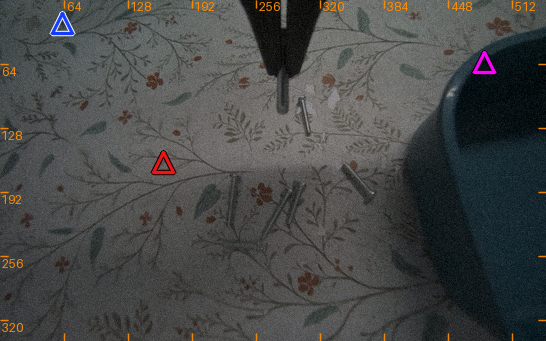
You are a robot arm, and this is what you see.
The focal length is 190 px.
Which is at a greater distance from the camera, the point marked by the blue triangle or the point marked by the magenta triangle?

the point marked by the blue triangle

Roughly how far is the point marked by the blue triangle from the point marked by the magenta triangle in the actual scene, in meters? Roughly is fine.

about 0.42 m

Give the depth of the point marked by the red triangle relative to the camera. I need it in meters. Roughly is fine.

about 0.19 m

